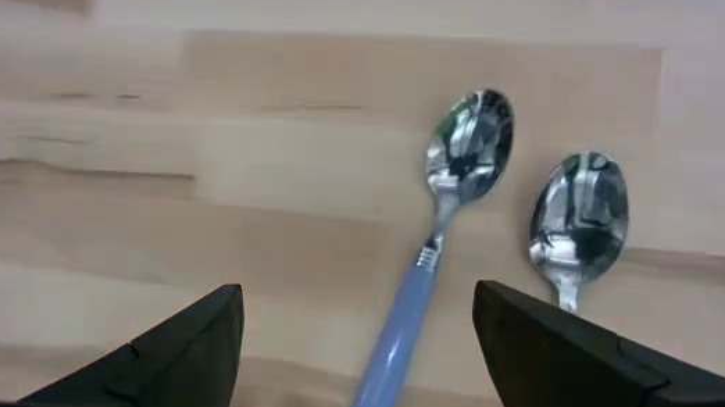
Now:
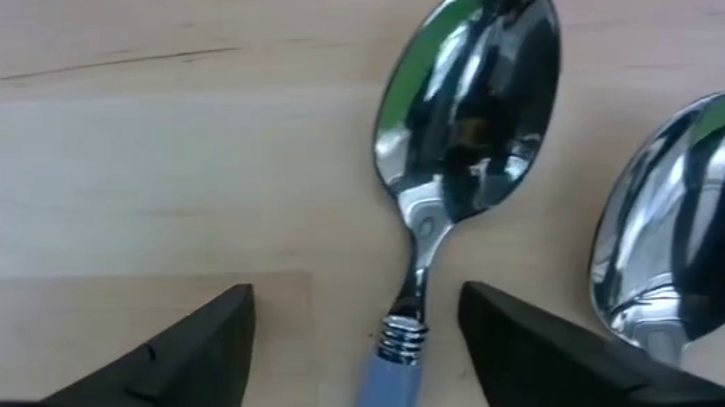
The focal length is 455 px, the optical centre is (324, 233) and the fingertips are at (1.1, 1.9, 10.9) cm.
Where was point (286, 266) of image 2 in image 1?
[374, 217]
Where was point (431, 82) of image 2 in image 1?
[452, 131]
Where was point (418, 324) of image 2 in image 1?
[436, 251]
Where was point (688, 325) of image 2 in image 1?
[581, 268]
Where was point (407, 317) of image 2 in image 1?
[431, 248]
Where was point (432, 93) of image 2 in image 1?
[454, 138]
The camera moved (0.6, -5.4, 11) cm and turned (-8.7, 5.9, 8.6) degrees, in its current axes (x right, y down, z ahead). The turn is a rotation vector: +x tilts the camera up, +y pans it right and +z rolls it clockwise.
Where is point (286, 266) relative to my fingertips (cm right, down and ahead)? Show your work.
In image 1: (374, 217)
Lens distortion: small
Corrected for the turn = (374, 217) rotated by (8.7, -5.9, -8.6) degrees = (319, 143)
Parallax in y = 143 - 266 = -123 px
Pixels from centre = 143 - 233 = -90 px
Depth = (focal length * move down - pixels from centre * move ahead) / parallax = (455 * (-5.4) - (-90) * 11) / (-123) = (-2457 - (-990)) / (-123) = -1467 / (-123) = 11.9 cm
Right of the camera = (x - centre x) * depth / focal length = (286 - 324) * 11.9 / 455 = -1.0 cm
Down from the camera = (y - centre y) * depth / focal length = (266 - 233) * 11.9 / 455 = 0.9 cm
Offset = (right, down, depth) - fingertips = (-1.0, 0.9, 11.9) - (1.1, 1.9, 10.9) = (-2.1, -1.0, 1.0) cm
Would the fingertips close on that exact spot? maybe
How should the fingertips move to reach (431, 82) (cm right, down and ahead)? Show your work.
In image 1: (452, 131)
Lens distortion: small
Corrected for the turn = (452, 131) rotated by (8.7, -5.9, -8.6) degrees = (386, 43)
Parallax in x = 386 - 431 = -45 px
Pixels from centre = 386 - 324 = 62 px
Depth = (focal length * move right - pixels from centre * move ahead) / parallax = (455 * 0.6 - 62 * 11) / (-45) = (273 - 682) / (-45) = -409 / (-45) = 9.1 cm
Right of the camera = (x - centre x) * depth / focal length = (431 - 324) * 9.1 / 455 = 2.1 cm
Down from the camera = (y - centre y) * depth / focal length = (82 - 233) * 9.1 / 455 = -3.0 cm
Offset = (right, down, depth) - fingertips = (2.1, -3.0, 9.1) - (1.1, 1.9, 10.9) = (1.0, -4.9, -1.8) cm
Would the fingertips close on that exact spot? no
